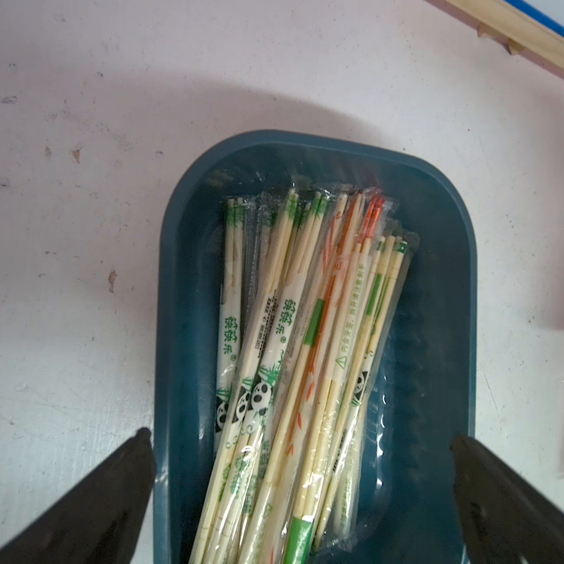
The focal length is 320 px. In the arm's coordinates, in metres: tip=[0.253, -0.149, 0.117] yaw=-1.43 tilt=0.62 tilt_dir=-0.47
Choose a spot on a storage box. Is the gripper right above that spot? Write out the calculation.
Storage box: at (439, 292)
Spot straight below the gripper: (239, 378)
Offset right in the image ~ 0.119 m
Offset up in the image ~ 0.045 m
Image right, in the arm's axes = (cos(yaw), sin(yaw)) = (cos(-1.43), sin(-1.43)) = (0.140, -0.990)
Image up, in the arm's axes = (-sin(yaw), cos(yaw)) = (0.990, 0.140)
Move = offset right * image right + offset up * image up = 0.119 * (0.140, -0.990) + 0.045 * (0.990, 0.140) = (0.061, -0.112) m
New position = tip + move = (0.253, -0.149) + (0.061, -0.112) = (0.314, -0.261) m
Distance to move = sqrt(0.061**2 + (-0.112)**2) = 0.128 m
Lined up (within 0.02 m)? 0.128 >= 0.02, so no
